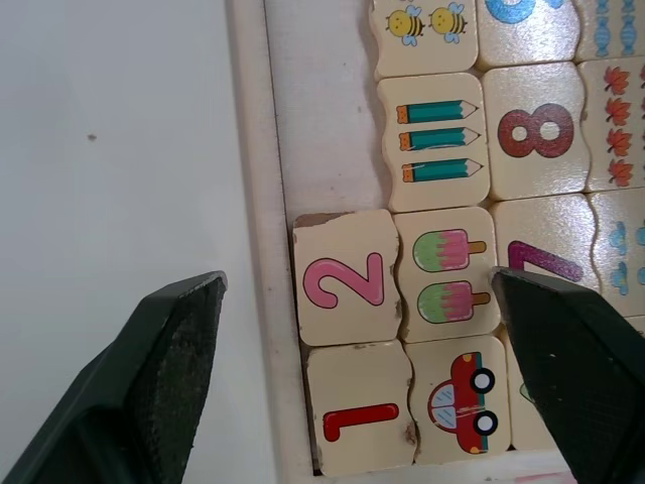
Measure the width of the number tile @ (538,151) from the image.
25 millimetres
